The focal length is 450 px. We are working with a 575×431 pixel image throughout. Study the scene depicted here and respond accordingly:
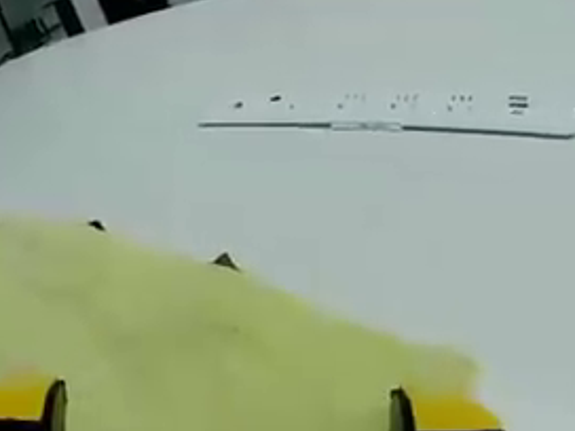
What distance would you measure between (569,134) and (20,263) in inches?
14.77

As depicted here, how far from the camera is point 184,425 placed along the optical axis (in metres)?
0.155

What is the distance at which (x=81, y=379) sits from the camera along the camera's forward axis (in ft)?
0.599

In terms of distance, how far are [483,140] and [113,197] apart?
26.3 cm

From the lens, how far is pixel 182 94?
0.460 meters

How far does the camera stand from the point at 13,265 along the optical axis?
0.272 m

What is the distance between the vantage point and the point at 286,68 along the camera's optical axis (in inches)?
17.07

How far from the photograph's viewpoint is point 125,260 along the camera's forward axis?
0.245 m

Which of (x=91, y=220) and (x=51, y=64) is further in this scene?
(x=51, y=64)

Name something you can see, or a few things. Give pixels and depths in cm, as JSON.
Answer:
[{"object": "white strip", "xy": [398, 113], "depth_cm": 30.5}]

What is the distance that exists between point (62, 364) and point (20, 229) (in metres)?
0.170

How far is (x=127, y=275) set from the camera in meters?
0.235

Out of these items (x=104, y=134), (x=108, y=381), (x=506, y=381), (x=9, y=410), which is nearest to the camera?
(x=9, y=410)

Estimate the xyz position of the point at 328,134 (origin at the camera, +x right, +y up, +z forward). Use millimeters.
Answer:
(30, 57, 310)

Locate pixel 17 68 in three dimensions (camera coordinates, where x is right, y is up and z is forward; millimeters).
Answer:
(-856, 468, 1185)

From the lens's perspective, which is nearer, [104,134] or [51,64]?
[104,134]

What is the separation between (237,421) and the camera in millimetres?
153

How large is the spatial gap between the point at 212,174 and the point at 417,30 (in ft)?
0.934
